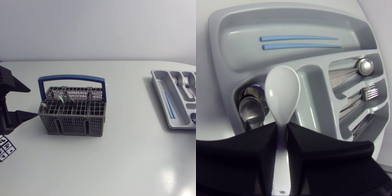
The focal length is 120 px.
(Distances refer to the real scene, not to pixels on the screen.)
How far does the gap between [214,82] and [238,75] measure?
0.044m

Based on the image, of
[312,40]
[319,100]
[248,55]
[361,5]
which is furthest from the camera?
[361,5]

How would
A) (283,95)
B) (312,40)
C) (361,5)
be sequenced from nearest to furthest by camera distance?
(283,95) → (312,40) → (361,5)

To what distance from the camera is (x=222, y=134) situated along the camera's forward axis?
4.99 inches

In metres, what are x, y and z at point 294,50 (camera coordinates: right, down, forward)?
(0.001, -0.073, 0.180)

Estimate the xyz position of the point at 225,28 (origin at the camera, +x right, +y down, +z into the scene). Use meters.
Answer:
(-0.083, -0.086, 0.117)

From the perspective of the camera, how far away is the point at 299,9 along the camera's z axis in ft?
0.456

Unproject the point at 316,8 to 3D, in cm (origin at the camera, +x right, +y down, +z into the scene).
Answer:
(3.6, -13.1, 14.7)

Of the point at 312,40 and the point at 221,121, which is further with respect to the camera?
the point at 312,40

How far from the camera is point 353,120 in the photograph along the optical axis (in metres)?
0.225

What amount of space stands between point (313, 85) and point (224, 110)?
12.0cm

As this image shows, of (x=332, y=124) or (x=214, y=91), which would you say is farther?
(x=332, y=124)

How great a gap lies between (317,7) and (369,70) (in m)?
0.211

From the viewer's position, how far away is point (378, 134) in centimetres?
23.9

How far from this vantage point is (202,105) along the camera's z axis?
11.5cm

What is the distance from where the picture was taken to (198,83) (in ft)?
0.369

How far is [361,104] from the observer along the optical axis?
26.8cm

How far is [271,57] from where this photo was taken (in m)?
0.160

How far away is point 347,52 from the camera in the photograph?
172 millimetres

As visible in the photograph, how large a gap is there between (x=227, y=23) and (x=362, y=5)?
1.877 ft

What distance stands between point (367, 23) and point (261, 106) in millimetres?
323

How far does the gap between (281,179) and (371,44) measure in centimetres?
35.8

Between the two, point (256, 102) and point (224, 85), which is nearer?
point (224, 85)
